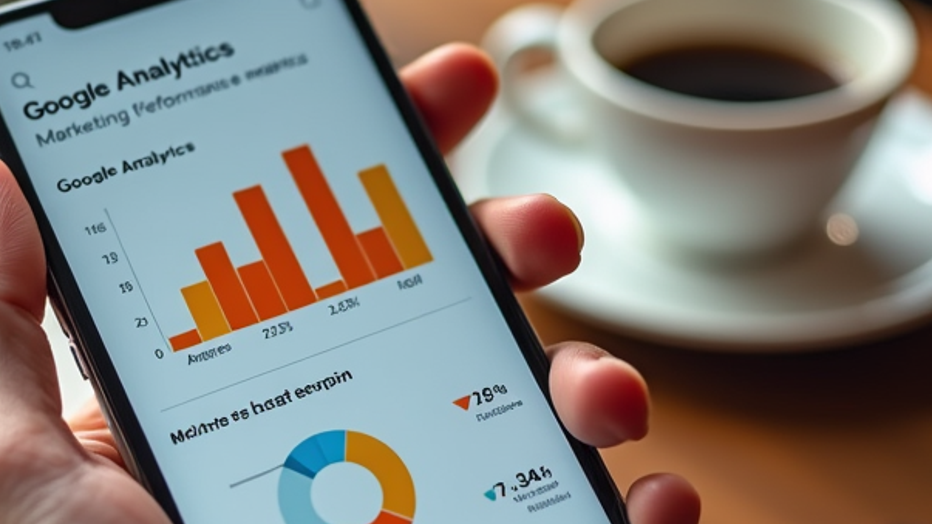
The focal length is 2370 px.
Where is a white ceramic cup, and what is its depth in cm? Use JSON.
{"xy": [714, 139], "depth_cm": 54.2}
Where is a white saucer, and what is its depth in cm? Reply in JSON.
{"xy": [799, 294], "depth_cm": 56.6}
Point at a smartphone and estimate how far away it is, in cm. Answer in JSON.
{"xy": [305, 343], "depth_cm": 46.1}
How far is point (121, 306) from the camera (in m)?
0.45
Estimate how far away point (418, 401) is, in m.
0.46
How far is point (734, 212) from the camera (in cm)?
55.7
